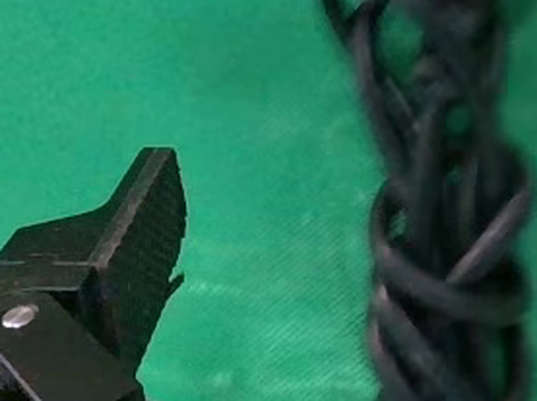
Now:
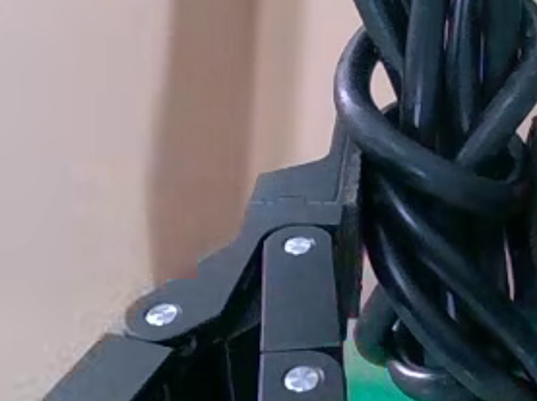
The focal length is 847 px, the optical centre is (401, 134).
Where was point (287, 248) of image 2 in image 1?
on the gripper
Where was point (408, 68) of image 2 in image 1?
moved
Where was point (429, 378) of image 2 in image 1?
moved
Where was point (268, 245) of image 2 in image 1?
on the gripper
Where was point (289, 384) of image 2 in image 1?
on the gripper
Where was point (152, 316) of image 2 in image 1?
on the gripper
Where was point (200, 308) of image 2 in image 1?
on the gripper
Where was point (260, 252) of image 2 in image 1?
on the gripper
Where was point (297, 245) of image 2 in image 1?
on the gripper
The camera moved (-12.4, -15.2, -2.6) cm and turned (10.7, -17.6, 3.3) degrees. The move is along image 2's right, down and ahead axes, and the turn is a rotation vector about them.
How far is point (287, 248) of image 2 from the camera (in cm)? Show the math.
Match in image 1: it moves with the camera, so can't triangulate
Estimated depth: about 11.5 cm
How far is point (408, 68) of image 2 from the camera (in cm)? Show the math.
Match in image 1: it moved, so can't triangulate
Estimated depth: about 14.1 cm
